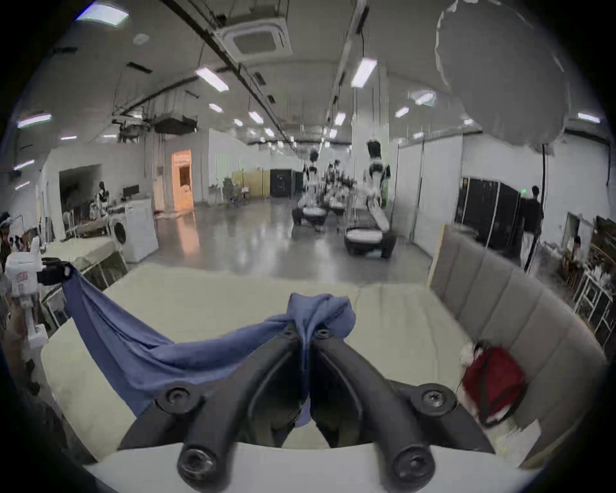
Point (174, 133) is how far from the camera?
479.3 cm
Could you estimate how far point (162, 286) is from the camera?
81.5 cm
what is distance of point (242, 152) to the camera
680.4 cm
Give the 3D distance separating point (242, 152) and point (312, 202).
511.8 cm
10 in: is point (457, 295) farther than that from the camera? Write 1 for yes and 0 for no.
1
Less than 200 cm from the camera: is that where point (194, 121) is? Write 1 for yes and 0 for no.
0
